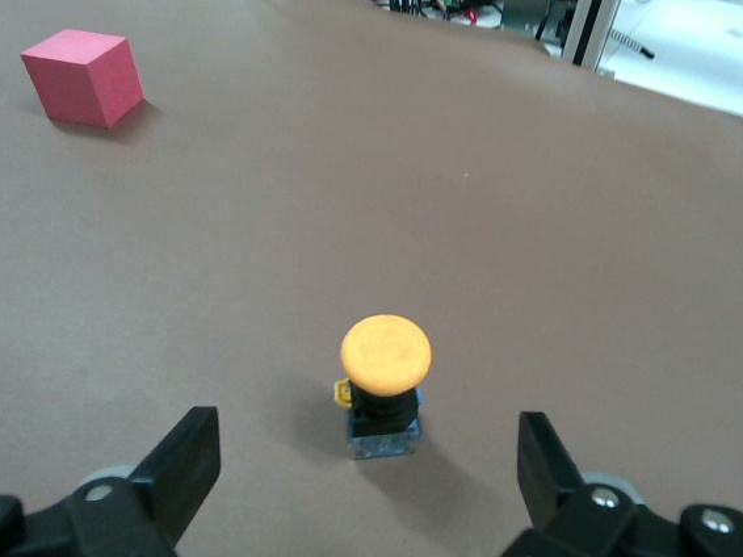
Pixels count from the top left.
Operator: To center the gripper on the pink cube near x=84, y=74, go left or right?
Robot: Hmm, left.
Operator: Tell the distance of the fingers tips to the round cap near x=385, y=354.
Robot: The round cap near x=385, y=354 is 5.3 centimeters away.
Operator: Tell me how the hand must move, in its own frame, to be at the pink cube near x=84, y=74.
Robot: Move 25.0 centimeters to the left, 18.2 centimeters up and 26.5 centimeters forward.
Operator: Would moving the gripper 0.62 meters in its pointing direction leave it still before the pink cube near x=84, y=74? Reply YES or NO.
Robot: NO
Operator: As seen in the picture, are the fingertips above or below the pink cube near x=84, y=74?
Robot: In the picture, the fingertips are below the pink cube near x=84, y=74.
